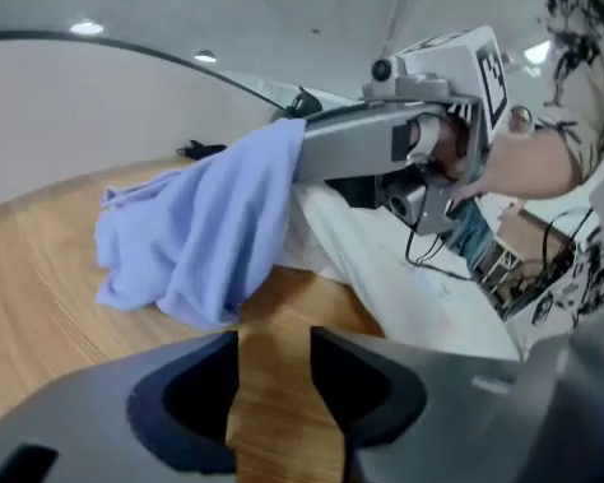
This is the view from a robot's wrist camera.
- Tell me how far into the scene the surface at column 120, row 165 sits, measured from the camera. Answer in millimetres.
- 268 mm
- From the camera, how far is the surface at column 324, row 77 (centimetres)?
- 415 cm
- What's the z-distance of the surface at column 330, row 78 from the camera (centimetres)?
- 415 cm
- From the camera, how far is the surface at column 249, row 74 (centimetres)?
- 424 cm
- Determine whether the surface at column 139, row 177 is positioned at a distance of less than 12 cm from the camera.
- no
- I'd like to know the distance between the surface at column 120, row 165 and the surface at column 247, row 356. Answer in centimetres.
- 43 cm
